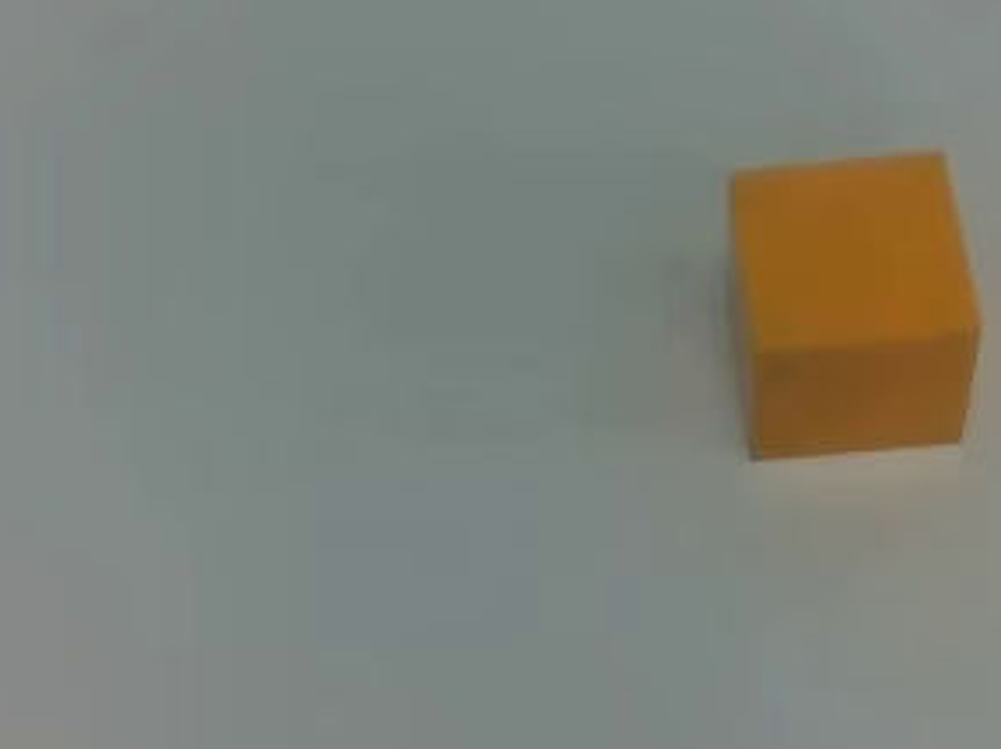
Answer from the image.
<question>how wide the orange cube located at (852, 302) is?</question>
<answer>0.041 meters</answer>
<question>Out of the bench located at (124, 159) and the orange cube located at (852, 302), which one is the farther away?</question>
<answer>The bench</answer>
